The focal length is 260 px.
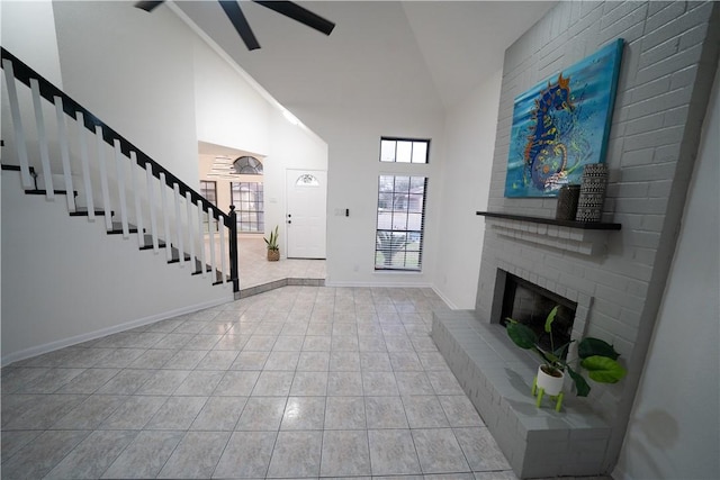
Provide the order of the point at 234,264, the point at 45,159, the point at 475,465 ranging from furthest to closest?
the point at 234,264 > the point at 45,159 > the point at 475,465

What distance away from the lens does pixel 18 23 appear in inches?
99.8

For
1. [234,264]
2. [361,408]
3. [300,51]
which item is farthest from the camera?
[234,264]

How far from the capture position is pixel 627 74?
1381mm

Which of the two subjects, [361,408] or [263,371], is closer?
[361,408]

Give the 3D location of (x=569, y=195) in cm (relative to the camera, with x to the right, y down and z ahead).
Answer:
(126, -27, 159)

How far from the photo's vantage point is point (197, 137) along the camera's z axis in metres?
4.04

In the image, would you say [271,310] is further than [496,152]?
Yes

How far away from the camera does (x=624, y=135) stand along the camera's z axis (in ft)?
4.54

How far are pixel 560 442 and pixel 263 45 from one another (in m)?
4.22

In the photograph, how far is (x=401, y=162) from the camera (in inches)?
163

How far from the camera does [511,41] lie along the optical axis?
235 centimetres

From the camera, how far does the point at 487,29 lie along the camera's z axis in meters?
2.31

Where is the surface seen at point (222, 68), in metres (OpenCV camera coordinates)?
(-2.26, -2.82, 4.33)

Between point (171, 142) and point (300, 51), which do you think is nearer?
point (300, 51)

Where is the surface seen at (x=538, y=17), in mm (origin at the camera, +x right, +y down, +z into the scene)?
(1377, -1720, 2041)

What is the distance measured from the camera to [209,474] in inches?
54.5

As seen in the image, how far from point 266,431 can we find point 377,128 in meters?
3.82

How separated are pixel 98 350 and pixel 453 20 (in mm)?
4376

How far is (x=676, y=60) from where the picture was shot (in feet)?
3.88

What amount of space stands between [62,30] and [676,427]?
5701mm

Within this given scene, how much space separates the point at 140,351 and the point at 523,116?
3.90m

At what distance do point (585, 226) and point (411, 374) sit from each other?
165 cm
